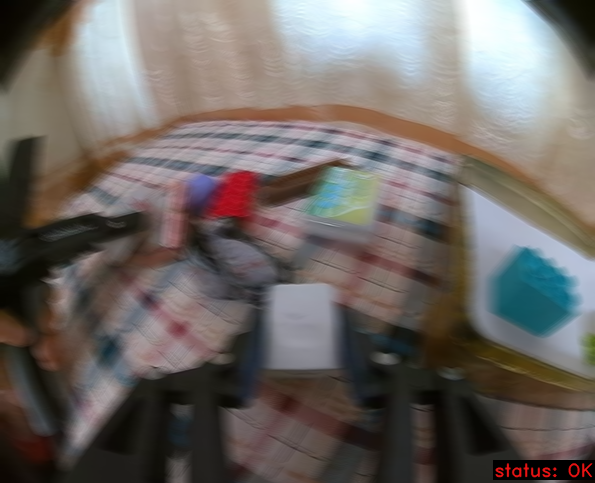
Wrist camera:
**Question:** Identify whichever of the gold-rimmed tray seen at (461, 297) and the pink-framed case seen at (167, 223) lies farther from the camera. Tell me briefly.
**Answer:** Looks like the pink-framed case.

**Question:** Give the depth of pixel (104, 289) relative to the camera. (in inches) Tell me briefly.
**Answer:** That's 6.0 in.

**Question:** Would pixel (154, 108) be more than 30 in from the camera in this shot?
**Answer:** no

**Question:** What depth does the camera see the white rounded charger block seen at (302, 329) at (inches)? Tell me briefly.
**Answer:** It's roughly 4.1 in from the lens.

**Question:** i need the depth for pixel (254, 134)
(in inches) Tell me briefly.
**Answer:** The depth is 13.2 in.

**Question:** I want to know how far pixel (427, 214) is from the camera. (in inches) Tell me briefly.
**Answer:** About 7.2 in.

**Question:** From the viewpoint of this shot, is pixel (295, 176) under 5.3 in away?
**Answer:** no

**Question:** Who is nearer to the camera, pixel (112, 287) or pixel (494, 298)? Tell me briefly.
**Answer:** Pixel (494, 298) is closest.

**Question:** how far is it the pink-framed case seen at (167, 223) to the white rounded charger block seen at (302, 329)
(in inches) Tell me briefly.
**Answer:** They're about 5.2 in apart.

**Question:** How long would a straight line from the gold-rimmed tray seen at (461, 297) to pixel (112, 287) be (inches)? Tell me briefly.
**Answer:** Close to 9.9 in.

